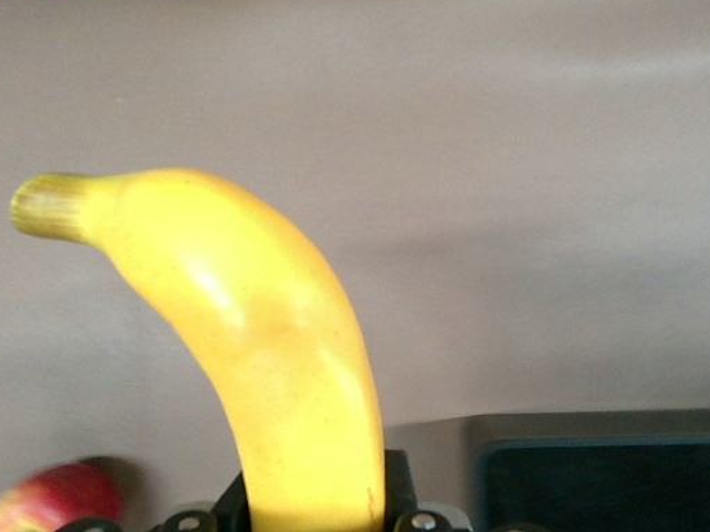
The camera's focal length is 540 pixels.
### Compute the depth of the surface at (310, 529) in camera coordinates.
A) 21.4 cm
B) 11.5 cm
B

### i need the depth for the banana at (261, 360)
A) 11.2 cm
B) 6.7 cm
A

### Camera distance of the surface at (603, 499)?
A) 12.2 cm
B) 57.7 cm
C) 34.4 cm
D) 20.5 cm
C

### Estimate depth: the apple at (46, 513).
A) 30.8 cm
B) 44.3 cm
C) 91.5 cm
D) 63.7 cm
A

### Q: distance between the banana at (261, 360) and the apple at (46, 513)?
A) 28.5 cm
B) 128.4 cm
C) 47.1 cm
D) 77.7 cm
A

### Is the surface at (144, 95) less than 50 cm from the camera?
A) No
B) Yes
B

